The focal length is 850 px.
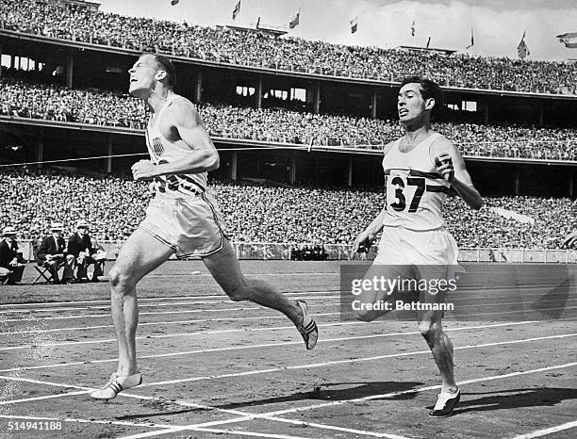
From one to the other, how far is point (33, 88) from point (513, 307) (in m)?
33.2

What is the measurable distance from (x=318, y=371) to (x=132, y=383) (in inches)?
86.8

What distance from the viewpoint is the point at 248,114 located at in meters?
49.0

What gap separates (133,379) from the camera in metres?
5.48

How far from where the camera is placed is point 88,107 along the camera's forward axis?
1725 inches

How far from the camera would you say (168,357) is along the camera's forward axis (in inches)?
314

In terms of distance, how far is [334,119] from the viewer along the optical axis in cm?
5134

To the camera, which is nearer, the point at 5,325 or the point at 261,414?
the point at 261,414

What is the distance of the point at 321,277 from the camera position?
25938 millimetres

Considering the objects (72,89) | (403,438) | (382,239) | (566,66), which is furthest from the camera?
(566,66)

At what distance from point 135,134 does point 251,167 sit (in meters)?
7.74

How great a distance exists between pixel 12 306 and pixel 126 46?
3390 cm

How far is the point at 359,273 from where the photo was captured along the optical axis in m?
29.9

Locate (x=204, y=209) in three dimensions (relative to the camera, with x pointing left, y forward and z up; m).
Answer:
(0.56, 5.68, 0.07)

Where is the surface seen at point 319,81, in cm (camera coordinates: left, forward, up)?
(-187, 5191, 841)

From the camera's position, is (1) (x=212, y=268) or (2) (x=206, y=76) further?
(2) (x=206, y=76)

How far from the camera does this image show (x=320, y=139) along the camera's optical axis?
160ft

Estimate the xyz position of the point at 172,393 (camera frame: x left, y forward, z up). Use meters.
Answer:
(0.81, 5.96, -1.22)

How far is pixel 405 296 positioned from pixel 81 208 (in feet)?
108

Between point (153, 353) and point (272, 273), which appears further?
point (272, 273)

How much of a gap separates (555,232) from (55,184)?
27197mm

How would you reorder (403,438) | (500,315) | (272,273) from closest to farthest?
1. (403,438)
2. (500,315)
3. (272,273)

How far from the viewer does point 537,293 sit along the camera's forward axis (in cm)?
2041
